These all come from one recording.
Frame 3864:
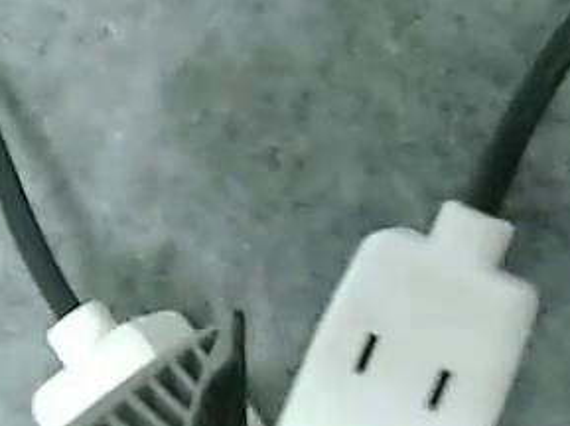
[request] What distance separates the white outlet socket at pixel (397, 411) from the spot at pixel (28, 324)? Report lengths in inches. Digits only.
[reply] 3.3
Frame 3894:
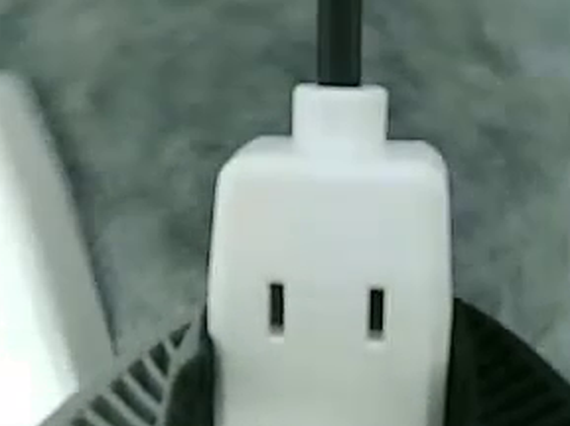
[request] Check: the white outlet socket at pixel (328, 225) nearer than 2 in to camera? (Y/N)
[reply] N
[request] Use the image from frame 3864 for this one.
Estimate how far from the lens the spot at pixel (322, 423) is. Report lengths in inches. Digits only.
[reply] 5.1
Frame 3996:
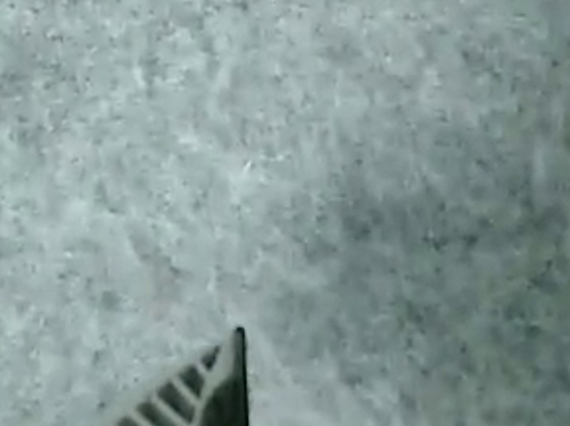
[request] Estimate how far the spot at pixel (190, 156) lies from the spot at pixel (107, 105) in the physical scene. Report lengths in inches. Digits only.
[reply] 0.7
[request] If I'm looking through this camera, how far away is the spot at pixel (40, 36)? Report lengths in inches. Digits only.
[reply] 6.7
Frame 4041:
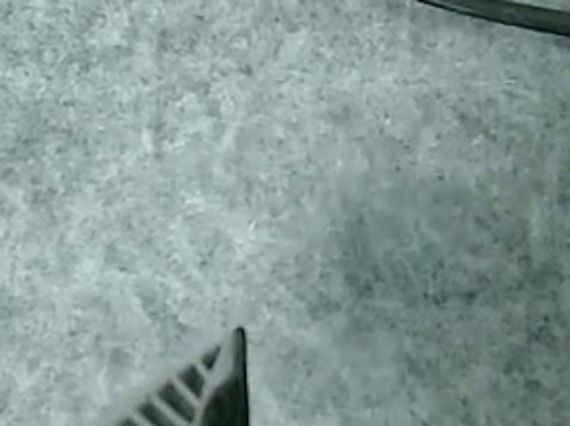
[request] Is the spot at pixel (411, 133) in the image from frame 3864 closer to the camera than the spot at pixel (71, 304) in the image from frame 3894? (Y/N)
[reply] N
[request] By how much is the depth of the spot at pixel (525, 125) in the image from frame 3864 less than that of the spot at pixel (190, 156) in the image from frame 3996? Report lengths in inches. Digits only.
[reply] 1.4
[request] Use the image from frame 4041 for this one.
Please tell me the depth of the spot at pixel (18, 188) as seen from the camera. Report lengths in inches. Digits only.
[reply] 6.9
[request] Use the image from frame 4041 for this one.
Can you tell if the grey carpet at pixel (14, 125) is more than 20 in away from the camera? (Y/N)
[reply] N
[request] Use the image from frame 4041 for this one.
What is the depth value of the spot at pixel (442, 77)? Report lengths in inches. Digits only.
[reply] 6.8
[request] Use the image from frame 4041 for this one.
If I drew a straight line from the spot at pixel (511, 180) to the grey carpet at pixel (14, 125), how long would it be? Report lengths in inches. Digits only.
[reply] 3.8
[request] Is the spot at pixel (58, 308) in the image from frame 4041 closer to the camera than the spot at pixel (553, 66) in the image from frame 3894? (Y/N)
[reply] N
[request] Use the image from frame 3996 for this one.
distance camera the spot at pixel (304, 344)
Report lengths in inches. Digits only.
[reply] 6.5
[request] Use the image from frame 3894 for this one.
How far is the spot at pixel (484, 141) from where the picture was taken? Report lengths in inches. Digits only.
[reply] 5.0
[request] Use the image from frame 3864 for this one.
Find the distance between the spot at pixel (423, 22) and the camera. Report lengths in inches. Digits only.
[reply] 5.7
